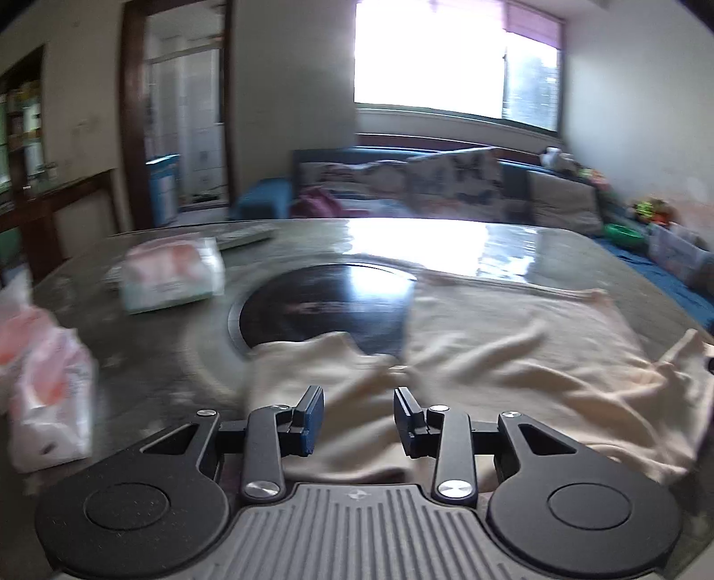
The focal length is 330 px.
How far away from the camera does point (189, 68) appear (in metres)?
2.92

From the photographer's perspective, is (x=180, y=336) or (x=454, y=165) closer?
(x=180, y=336)

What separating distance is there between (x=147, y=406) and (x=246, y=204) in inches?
46.62

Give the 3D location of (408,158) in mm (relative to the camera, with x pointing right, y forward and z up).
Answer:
(305, 1850, 956)

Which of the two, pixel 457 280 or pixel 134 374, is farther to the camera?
pixel 457 280

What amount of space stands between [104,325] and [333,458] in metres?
0.33

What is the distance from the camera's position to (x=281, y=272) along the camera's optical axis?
1.445 feet

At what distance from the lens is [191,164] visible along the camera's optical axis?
3.58 m

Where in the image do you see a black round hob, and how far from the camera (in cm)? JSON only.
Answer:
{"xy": [321, 308], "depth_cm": 36.7}

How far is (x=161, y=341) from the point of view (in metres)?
0.30

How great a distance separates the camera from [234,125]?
1710 millimetres

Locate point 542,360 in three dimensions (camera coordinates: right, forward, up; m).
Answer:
(0.173, 0.278, -0.043)

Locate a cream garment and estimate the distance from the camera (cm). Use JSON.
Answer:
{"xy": [513, 349], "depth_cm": 29.0}

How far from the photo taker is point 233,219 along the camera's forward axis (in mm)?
1226

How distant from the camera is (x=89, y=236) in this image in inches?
71.97

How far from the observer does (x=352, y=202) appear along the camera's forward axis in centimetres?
166.1

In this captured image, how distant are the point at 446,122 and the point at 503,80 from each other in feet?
2.67

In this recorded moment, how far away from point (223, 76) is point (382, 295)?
6.670 ft

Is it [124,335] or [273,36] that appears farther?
[273,36]
